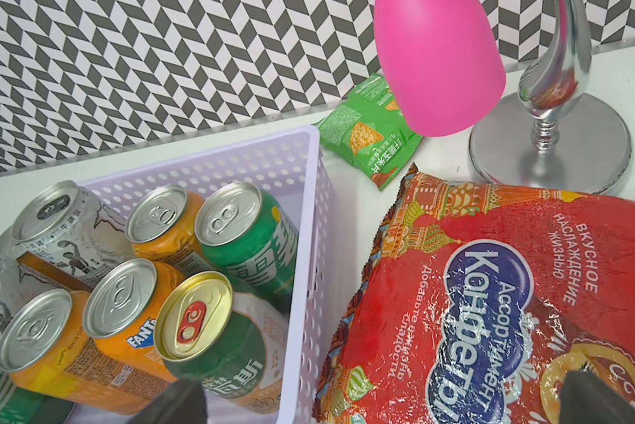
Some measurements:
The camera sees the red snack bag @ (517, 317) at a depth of 24.6 cm.
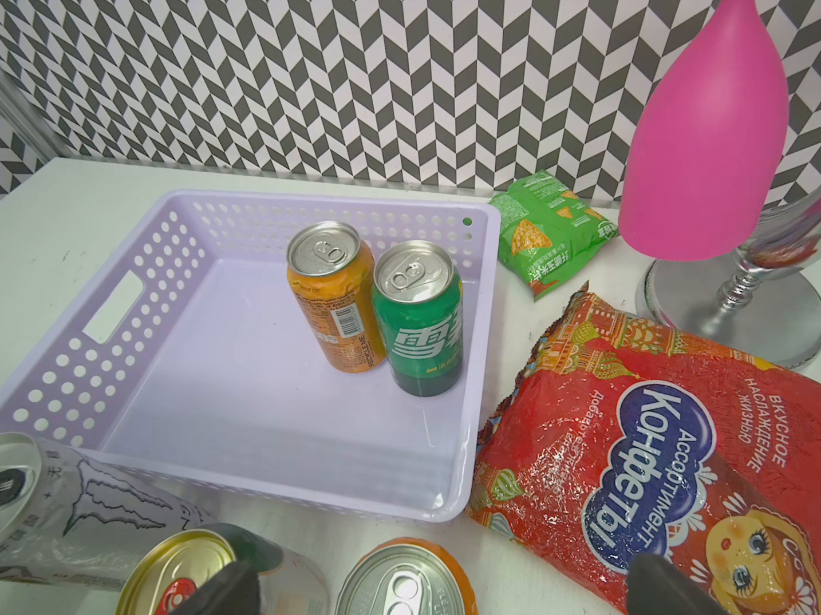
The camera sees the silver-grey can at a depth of 16.7 cm.
